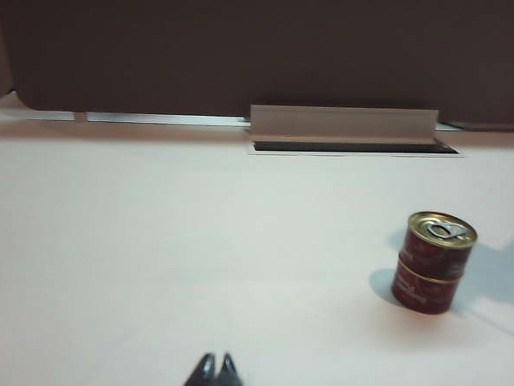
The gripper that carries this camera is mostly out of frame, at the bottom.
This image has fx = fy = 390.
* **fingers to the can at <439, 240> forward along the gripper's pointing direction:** 20.8 centimetres
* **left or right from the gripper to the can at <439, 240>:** Right
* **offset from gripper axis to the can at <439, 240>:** Right 15.6 centimetres, down 9.9 centimetres
